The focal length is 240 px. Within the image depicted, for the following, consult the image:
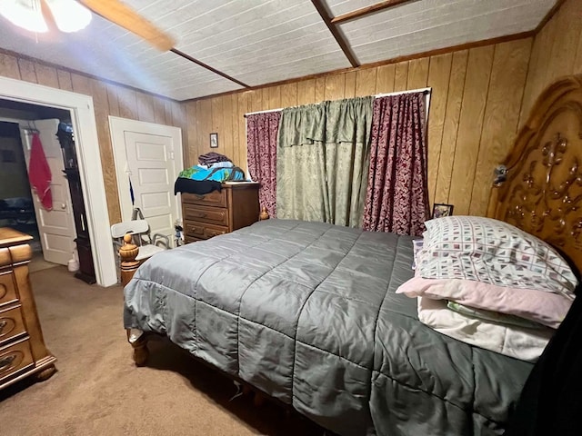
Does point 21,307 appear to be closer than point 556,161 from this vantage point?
No

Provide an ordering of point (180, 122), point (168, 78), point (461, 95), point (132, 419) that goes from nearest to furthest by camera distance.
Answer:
point (132, 419) < point (461, 95) < point (168, 78) < point (180, 122)

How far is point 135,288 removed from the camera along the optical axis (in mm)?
1445

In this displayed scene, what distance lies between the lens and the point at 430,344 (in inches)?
30.9

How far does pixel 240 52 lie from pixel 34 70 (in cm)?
189

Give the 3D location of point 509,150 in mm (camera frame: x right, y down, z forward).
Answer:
(1596, -494, 1737)

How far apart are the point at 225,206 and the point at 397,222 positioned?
1755mm

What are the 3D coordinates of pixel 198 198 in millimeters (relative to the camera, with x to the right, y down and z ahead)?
(-1072, -227, 2766)

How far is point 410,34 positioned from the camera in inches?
67.6

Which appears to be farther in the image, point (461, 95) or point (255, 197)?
point (255, 197)

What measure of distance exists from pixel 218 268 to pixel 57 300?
2311mm

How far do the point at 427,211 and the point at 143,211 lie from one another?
3296 mm

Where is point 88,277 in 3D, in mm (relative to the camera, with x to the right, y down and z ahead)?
(-2383, 702, 2805)

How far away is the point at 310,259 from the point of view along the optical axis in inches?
56.9

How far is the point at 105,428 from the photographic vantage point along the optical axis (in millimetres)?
1208

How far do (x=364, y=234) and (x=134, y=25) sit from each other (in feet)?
6.83

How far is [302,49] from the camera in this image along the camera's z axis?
1938mm

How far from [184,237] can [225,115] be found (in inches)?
65.5

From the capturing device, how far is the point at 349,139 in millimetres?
2318

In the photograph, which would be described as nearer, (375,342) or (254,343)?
(375,342)

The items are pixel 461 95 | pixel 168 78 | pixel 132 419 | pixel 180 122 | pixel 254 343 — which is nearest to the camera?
pixel 254 343

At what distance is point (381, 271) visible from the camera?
4.22 feet

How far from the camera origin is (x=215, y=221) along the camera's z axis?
8.83 ft
